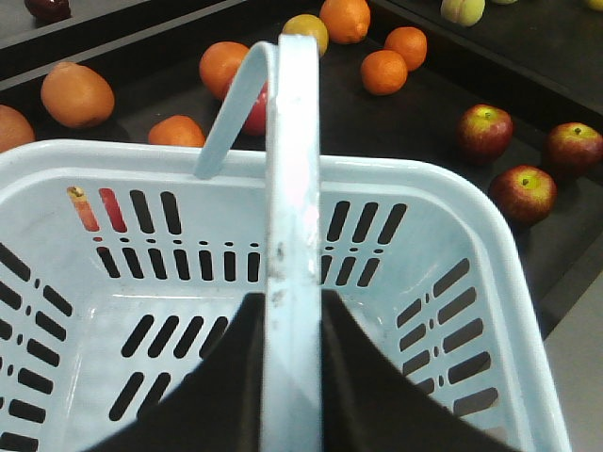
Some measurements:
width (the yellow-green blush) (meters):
0.071
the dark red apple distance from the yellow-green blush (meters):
0.112
